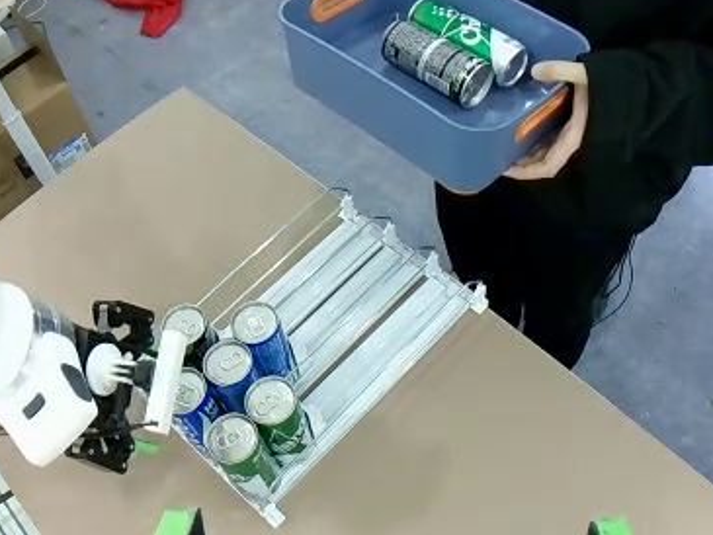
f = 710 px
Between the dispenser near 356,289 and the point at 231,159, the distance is 0.316 m.
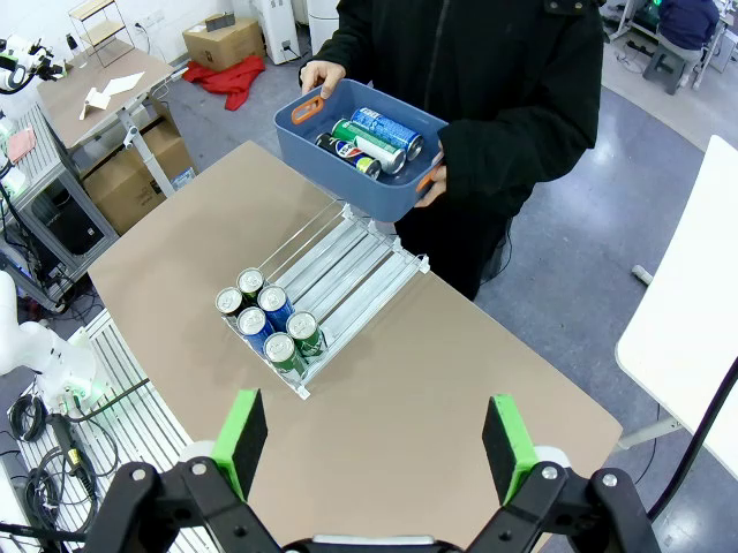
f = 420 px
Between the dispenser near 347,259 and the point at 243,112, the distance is 2.121 m.
